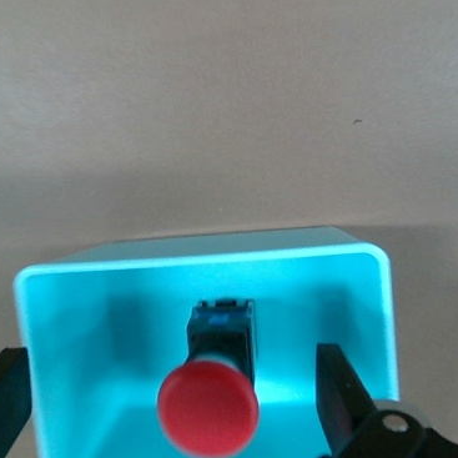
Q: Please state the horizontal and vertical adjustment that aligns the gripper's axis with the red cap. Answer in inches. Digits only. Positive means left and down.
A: [-0.4, +1.0]
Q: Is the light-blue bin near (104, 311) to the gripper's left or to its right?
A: left
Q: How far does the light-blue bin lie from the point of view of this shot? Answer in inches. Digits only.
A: 10.1
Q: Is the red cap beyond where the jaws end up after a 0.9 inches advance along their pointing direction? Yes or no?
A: no
